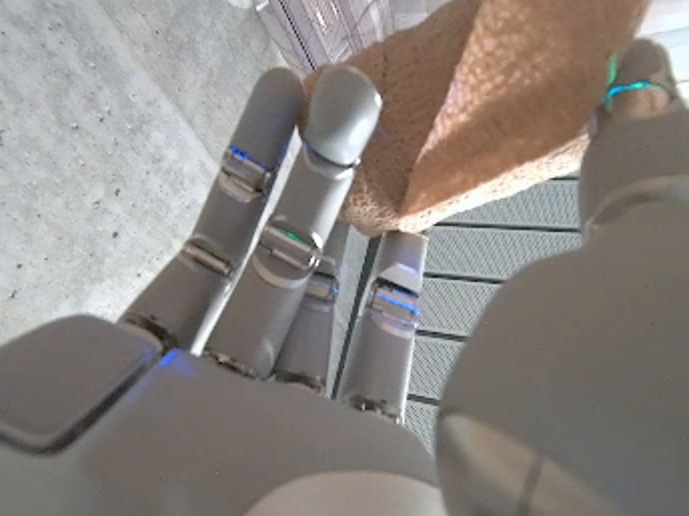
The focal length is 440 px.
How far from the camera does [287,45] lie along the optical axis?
885mm

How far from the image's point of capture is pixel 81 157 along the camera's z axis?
1.864ft

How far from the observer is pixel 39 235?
521 mm

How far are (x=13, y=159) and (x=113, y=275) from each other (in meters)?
0.188

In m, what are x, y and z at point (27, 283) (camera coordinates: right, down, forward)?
(-0.376, 0.028, 0.509)

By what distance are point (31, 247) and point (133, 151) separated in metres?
0.199

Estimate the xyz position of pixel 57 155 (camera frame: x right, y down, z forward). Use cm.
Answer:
(-35.4, -11.7, 53.7)

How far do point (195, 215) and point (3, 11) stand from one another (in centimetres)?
36.6

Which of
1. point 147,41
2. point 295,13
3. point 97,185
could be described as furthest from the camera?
point 295,13

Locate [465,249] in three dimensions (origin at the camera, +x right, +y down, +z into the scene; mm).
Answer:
(421, -26, 1582)

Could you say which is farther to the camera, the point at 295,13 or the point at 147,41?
the point at 295,13

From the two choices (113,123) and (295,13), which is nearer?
(113,123)

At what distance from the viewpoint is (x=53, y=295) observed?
54.0 cm

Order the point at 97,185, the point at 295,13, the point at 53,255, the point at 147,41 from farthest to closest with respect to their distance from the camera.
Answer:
the point at 295,13 > the point at 147,41 > the point at 97,185 > the point at 53,255

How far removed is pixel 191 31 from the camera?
0.744 meters

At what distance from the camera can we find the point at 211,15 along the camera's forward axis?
0.789 metres

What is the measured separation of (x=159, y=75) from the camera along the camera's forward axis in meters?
0.684

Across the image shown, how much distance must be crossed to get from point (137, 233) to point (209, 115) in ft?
0.838

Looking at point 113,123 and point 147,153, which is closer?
point 113,123

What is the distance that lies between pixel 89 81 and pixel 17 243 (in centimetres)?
21.6

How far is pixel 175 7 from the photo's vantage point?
709 mm

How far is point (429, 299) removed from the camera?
5.044 ft

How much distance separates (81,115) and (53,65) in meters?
0.059
